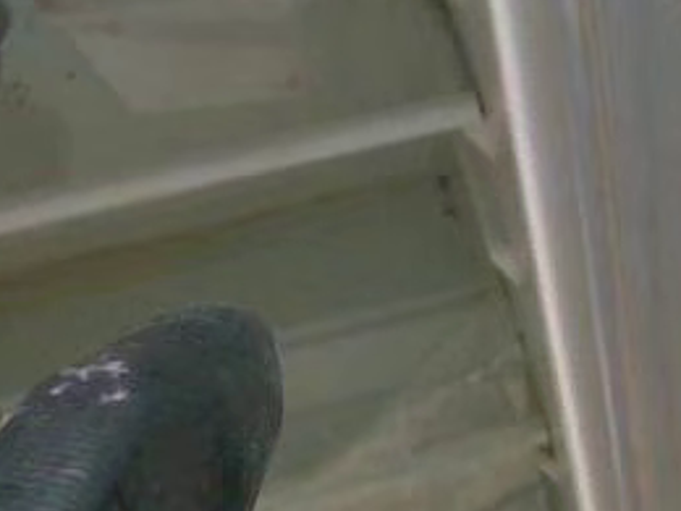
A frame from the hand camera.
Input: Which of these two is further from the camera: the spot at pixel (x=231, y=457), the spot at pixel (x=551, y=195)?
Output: the spot at pixel (x=551, y=195)
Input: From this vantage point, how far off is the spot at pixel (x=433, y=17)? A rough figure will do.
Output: ~417 mm
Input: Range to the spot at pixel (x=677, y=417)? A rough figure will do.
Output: ~312 mm
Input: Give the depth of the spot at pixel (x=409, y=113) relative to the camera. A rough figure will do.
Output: ~400 mm
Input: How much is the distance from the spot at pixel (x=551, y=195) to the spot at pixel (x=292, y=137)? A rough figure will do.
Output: ~147 mm
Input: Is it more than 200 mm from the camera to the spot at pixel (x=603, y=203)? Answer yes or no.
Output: yes
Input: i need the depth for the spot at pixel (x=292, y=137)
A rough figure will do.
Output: ~411 mm
